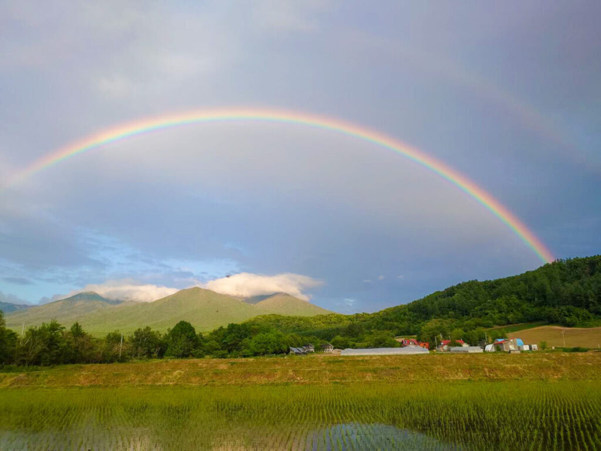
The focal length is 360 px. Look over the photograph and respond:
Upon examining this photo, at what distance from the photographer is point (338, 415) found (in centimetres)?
2272

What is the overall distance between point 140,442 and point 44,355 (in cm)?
5448

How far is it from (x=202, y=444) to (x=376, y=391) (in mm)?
21058

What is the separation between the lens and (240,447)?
1566 cm

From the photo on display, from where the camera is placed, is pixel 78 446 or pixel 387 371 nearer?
pixel 78 446

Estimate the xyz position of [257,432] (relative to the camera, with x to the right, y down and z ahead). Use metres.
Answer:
(-2.20, 10.57, 18.39)

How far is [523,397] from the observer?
2736 centimetres

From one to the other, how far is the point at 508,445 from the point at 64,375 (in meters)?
53.6

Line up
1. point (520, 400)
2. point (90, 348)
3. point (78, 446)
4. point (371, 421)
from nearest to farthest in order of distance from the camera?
point (78, 446), point (371, 421), point (520, 400), point (90, 348)

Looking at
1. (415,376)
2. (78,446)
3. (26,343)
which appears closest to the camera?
(78,446)

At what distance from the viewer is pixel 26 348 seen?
189ft

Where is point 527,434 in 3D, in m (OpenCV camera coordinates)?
(10.39, 9.56, 16.45)

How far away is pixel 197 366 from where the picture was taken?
53594 millimetres

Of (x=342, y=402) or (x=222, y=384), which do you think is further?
(x=222, y=384)

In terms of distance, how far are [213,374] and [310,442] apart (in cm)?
3523

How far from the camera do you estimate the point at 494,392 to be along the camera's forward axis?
2980 centimetres

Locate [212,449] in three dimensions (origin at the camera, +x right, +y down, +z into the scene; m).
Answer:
(-3.84, 9.73, 15.64)

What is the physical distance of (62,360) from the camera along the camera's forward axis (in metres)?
62.3

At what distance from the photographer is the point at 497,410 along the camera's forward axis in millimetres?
22125

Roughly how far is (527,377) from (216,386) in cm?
3665

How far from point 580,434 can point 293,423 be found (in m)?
13.8

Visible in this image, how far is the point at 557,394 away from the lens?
2886 centimetres
